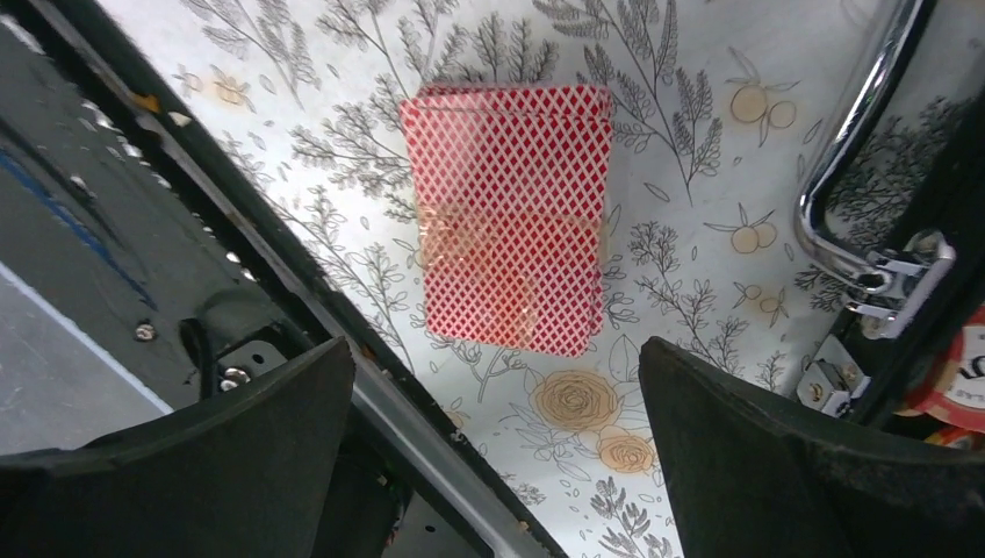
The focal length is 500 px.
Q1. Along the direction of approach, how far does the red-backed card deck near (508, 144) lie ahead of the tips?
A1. about 51 mm

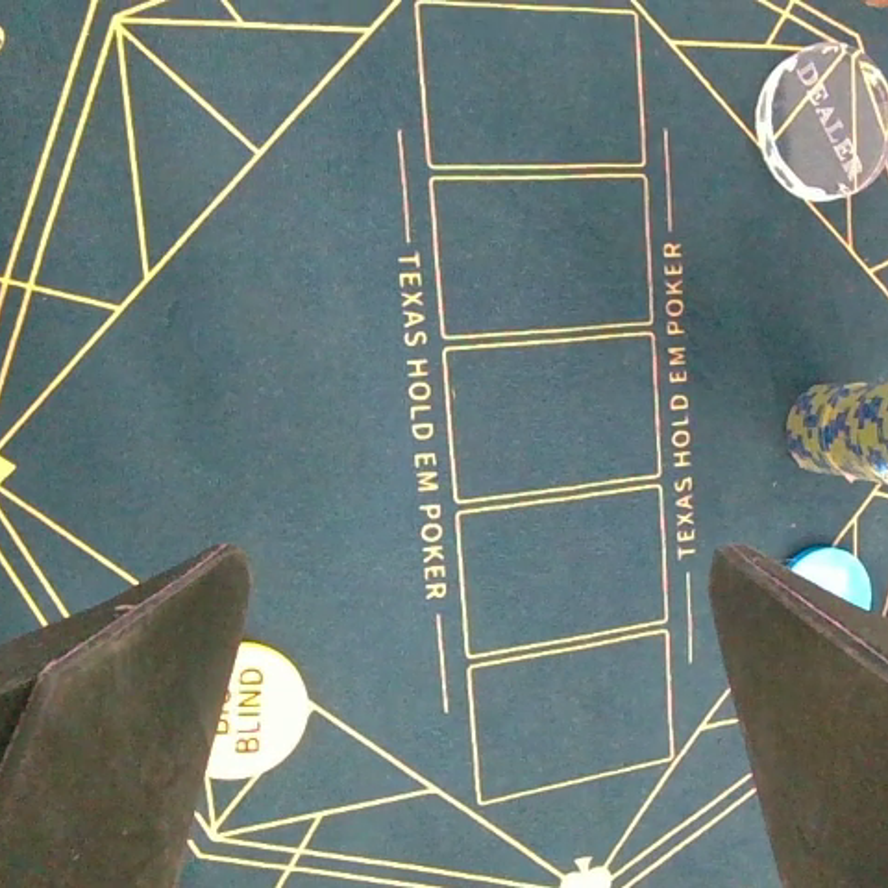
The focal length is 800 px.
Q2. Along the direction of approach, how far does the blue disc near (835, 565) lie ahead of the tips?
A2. about 108 mm

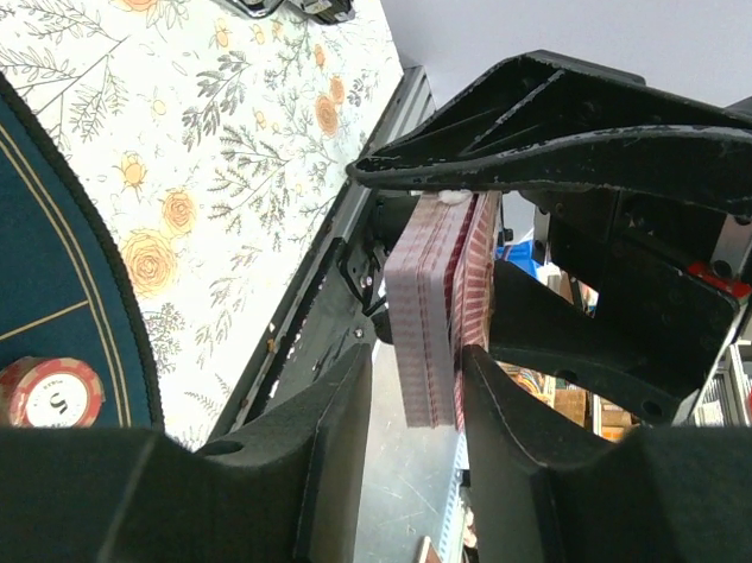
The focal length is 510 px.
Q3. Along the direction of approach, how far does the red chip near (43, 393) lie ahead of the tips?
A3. about 23 mm

